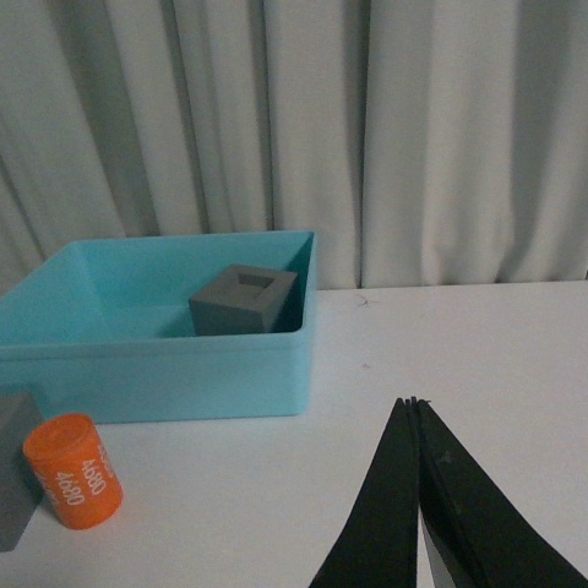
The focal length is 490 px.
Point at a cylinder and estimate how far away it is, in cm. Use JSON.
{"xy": [71, 473], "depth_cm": 34.9}
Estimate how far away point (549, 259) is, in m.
0.688
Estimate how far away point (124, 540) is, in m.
0.372
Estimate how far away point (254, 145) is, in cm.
58.0
